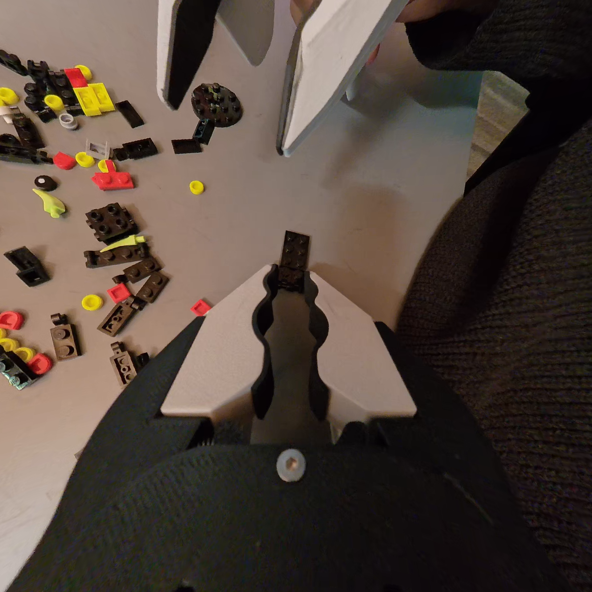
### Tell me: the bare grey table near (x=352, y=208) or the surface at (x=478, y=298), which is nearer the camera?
surface at (x=478, y=298)

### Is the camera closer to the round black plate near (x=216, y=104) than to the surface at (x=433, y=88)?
yes

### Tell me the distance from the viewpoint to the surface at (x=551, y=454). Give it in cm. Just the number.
10.3

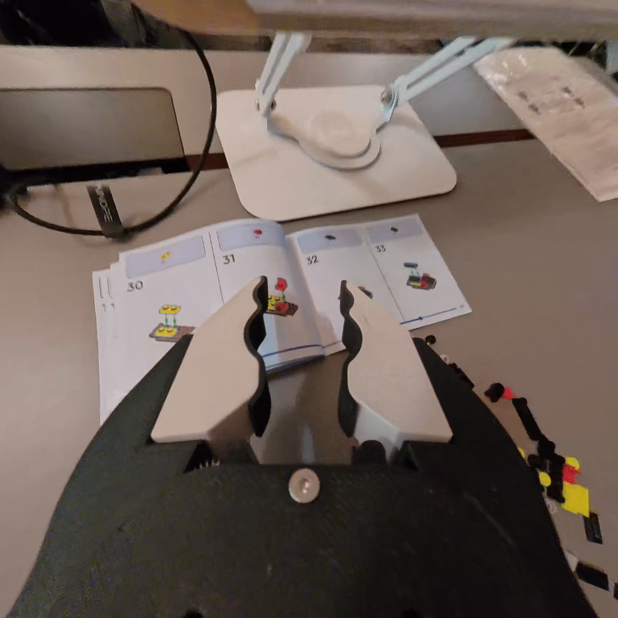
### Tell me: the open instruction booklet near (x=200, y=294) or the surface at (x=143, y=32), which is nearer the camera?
open instruction booklet near (x=200, y=294)

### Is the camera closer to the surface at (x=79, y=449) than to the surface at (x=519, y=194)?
yes

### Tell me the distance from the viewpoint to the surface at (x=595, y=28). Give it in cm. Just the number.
14.1

